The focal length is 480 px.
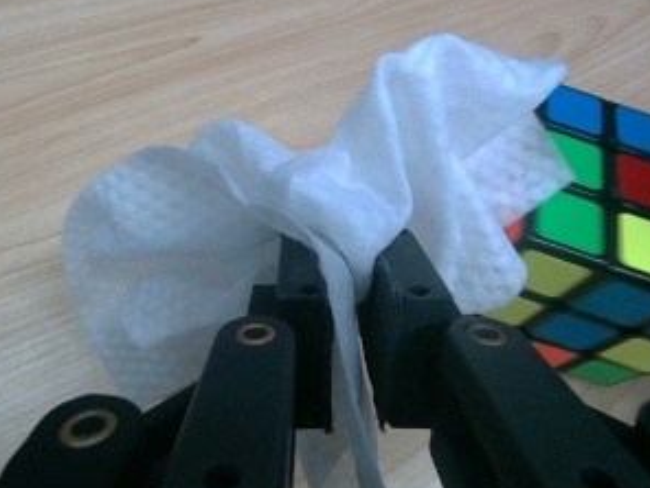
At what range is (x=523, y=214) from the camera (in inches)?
3.74

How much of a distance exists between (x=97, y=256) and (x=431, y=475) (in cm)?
10.2

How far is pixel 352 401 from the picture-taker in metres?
0.08

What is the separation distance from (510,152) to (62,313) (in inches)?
4.82

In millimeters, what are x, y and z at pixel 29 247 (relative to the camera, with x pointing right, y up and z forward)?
(-90, -1, 139)

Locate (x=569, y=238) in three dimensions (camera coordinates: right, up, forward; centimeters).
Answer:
(4.9, 0.1, 9.9)

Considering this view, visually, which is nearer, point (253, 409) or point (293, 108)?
point (253, 409)

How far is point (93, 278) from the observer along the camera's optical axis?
3.95 inches

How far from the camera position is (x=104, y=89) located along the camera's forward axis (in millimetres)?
174

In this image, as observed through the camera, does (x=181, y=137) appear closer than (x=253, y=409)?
No

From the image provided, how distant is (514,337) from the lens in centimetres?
6.8

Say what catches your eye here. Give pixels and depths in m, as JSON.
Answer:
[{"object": "crumpled white wipe", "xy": [317, 190], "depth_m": 0.082}, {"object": "cube", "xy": [626, 245], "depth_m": 0.105}]

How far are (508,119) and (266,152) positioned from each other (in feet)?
0.14

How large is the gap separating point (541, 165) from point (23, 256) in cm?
14.1

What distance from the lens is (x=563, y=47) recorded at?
23.7cm

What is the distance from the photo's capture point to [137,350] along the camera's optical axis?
102mm

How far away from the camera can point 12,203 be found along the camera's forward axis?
14.5 centimetres

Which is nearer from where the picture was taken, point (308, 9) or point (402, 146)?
point (402, 146)
